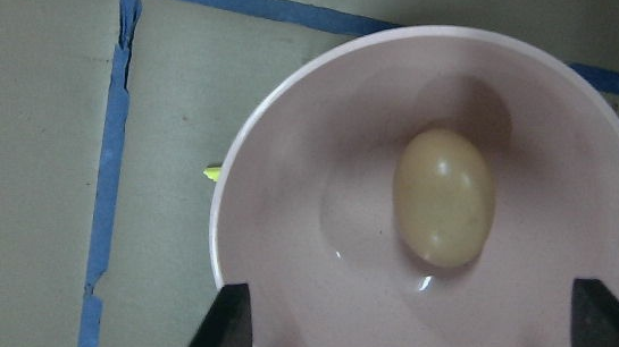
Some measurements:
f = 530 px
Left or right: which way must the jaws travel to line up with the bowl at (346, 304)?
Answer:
left
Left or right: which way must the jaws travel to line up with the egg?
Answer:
right
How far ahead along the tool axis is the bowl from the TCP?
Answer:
2.8 inches
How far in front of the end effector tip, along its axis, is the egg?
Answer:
2.1 inches
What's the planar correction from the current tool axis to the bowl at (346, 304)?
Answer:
0.8 inches to the left, 1.5 inches down
